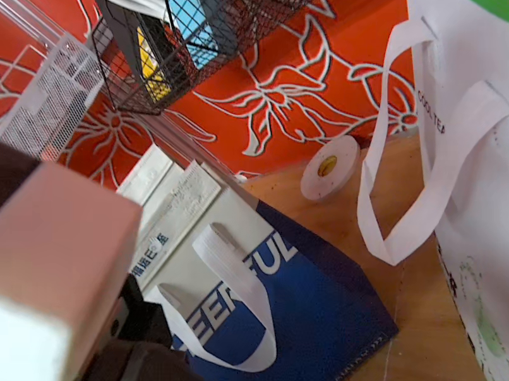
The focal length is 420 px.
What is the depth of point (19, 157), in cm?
7.4
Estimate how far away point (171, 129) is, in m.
0.940
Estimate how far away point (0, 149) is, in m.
0.074
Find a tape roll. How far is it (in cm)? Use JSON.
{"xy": [330, 168], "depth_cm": 71.7}
